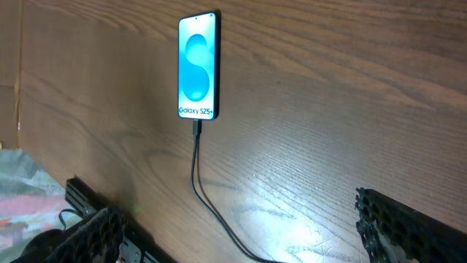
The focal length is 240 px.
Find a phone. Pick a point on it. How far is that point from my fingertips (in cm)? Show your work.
Where the fingertips would meet: at (230, 217), depth ≈ 9.5 cm
Phone: at (200, 25), depth ≈ 35.1 cm
Ahead = object depth - fingertip depth = 35.1 - 9.5 = 25.6 cm
Right of the fingertips ≈ -4.6 cm
Down from the fingertips ≈ -19.0 cm
Distance = √(ahead² + right² + down²) = √(25.6² + (-4.6)² + (-19.0)²) = 32.2 cm
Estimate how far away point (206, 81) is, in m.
0.354
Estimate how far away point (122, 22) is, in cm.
45.2
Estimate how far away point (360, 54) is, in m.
0.257
